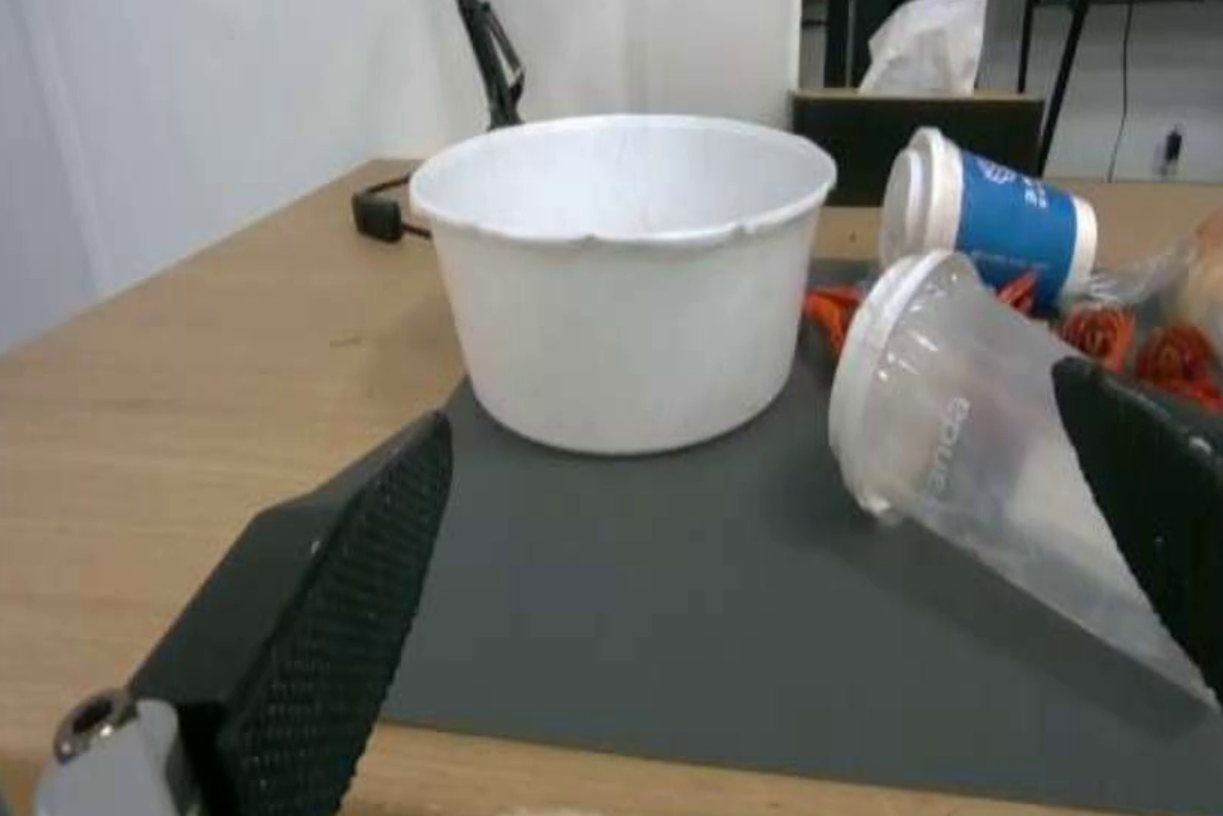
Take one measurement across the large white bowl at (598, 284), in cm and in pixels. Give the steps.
Physical span: about 17.4 cm
Edge pixels: (445, 284), (804, 284)
Apparent span = 804 - 445 = 359 px
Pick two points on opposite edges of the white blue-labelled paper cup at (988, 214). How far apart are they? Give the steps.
Physical span: about 13.1 cm
Edge pixels: (886, 192), (1096, 239)
Apparent span = sqrt((1096 - 886)^2 + (239 - 192)^2) = 215 px
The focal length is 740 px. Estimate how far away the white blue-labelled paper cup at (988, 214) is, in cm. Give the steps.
Depth = focal length * physical span / apparent span = 740 * 13.1 / 215 = 45.1 cm
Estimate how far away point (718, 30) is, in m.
0.72
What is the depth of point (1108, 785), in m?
0.22
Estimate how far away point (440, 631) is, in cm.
26.6
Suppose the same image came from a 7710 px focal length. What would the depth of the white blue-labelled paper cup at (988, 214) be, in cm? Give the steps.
Depth = focal length * physical span / apparent span = 7710 * 13.1 / 215 = 469.8 cm
